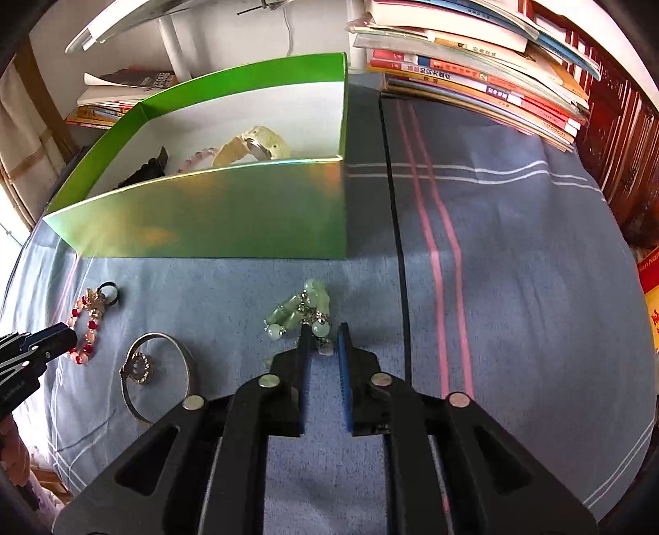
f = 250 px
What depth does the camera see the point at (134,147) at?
Around 232 mm.
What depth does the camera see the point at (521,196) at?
Around 161 mm.
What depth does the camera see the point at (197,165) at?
Around 219 mm.
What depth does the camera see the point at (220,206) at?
Around 115 mm.
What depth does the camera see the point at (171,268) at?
Around 163 mm.
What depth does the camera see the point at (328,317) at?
Around 133 mm.
